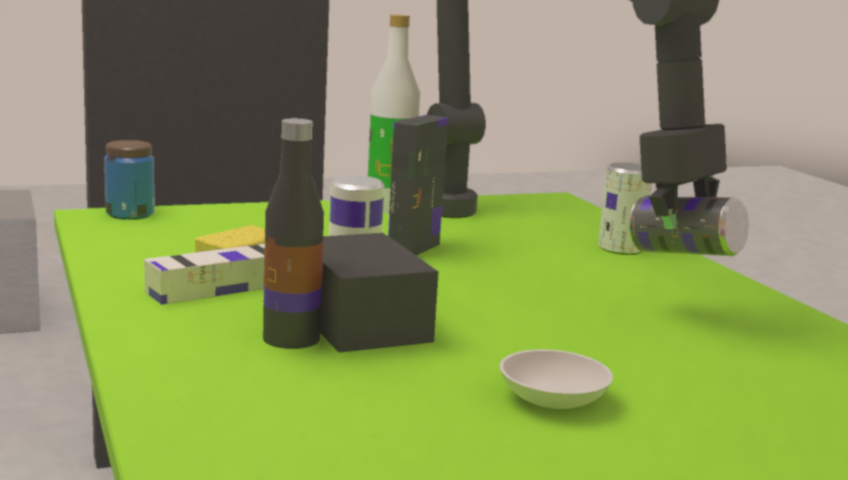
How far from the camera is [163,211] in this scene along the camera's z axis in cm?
159.9

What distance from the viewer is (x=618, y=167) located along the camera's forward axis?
59.05 inches

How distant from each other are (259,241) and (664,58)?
55.0cm

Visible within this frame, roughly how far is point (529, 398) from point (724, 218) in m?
0.346

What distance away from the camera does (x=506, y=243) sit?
1.539 m

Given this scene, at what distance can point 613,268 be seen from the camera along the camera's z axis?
1449 mm

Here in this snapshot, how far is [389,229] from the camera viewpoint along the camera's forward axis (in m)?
1.440

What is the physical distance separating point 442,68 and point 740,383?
2.448 ft

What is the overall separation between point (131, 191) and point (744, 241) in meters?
0.843

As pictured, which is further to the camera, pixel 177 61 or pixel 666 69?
pixel 177 61

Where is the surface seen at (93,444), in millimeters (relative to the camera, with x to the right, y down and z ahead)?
(-848, 525, 2747)

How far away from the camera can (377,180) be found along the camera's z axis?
132.8cm

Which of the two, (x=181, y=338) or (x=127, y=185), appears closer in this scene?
(x=181, y=338)

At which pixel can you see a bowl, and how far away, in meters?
[555,377], 1.049 meters

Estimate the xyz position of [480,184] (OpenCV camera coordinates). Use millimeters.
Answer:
(326, -320, 6169)

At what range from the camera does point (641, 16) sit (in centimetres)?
119.4

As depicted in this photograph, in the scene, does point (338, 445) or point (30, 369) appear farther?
point (30, 369)

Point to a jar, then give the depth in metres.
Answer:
[129,180], 1.520 metres

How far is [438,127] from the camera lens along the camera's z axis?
1.441 meters
